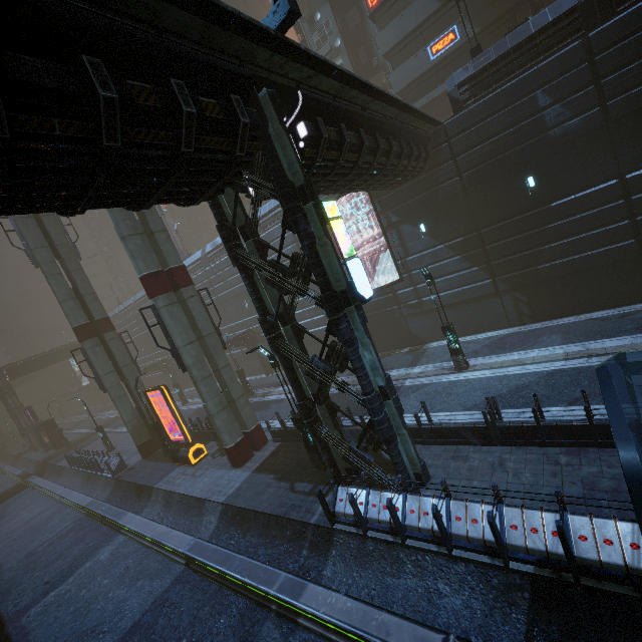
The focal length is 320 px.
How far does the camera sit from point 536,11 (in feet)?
70.7

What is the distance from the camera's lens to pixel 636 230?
47.9ft

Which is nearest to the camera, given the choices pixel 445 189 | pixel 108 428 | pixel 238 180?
pixel 238 180

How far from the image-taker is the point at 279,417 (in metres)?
17.5

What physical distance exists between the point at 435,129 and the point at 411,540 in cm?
1867

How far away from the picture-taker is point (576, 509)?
24.3 feet

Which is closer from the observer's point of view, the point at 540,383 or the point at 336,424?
the point at 336,424

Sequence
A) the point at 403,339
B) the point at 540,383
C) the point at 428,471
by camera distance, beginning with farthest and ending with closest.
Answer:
the point at 403,339 → the point at 540,383 → the point at 428,471

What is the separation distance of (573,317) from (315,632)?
58.4 feet

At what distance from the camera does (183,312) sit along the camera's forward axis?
1526 cm

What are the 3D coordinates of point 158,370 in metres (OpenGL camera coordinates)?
(-22.73, -6.97, -45.03)

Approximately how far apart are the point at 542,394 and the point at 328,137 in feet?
37.9

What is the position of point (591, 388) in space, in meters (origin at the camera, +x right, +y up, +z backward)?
(9.31, -2.33, -11.05)

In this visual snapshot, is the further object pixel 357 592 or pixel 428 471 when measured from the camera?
pixel 428 471

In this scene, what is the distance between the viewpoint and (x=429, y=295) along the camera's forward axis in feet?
68.2

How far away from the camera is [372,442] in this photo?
10609mm

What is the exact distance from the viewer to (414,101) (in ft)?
85.0

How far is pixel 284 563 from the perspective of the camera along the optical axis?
1043cm

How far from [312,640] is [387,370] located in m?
13.8

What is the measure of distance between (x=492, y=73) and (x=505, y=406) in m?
15.9

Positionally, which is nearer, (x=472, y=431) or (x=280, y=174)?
(x=280, y=174)

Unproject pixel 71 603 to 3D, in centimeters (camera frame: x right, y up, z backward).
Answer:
(-1012, -1146, -1303)

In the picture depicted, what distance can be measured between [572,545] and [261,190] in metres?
10.4
